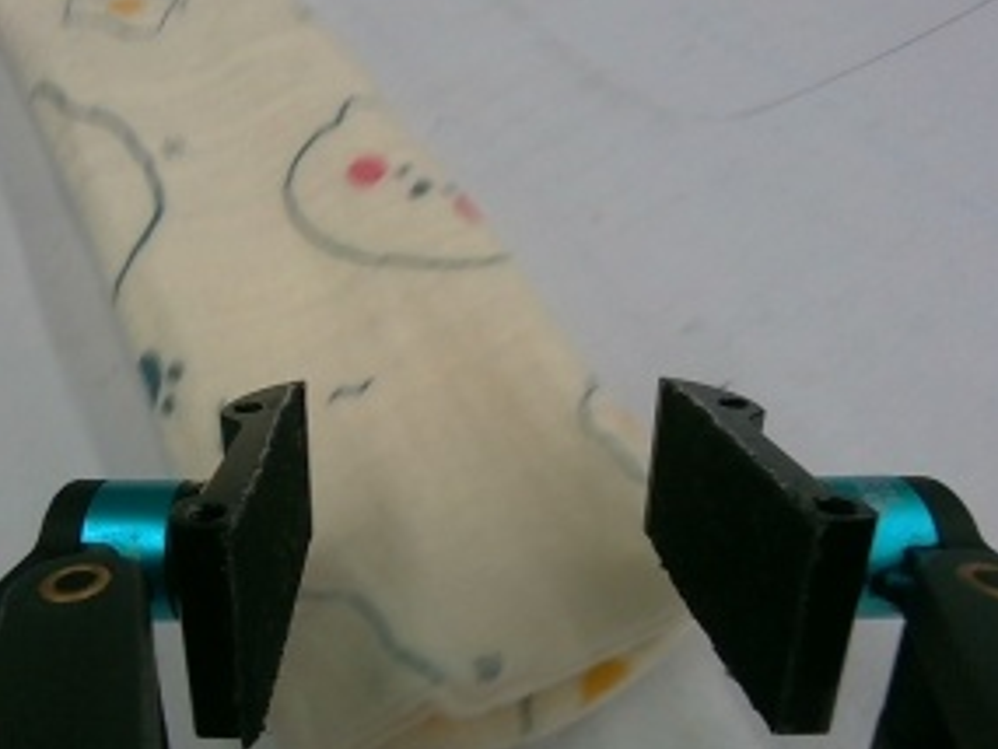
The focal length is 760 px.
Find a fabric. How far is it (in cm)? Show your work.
Pixel: (306, 264)
Endpoints: (157, 415), (517, 269)
Apparent size = √((517 - 157)² + (415 - 269)²) = 388 px
Real size ≈ 7.0 cm
Distance = focal length × real size / apparent size = 760 × 7.0 / 388 = 13.7 cm
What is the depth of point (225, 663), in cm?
6.6
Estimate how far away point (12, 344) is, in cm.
16.4
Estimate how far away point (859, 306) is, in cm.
15.1
